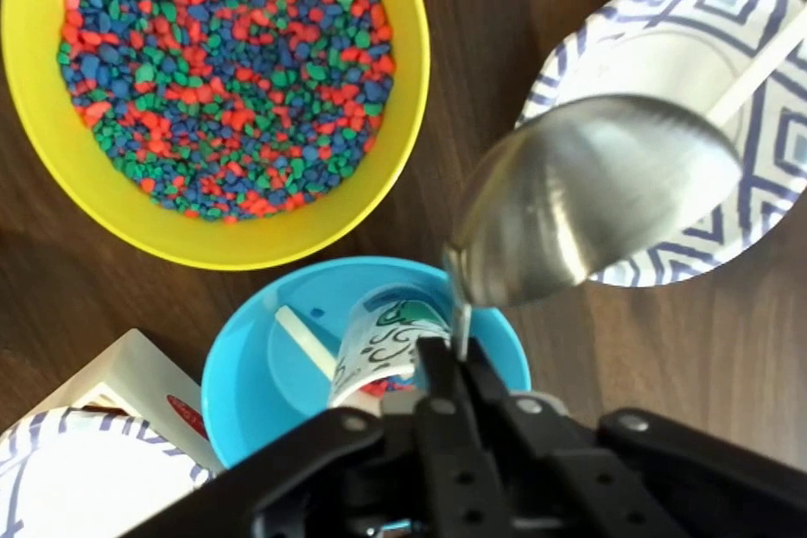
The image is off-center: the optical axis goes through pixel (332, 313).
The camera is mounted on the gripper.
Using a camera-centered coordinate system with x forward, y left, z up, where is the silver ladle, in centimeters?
(12.7, -5.2, 2.4)
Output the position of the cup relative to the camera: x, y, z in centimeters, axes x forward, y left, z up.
(29.1, -2.4, -1.5)
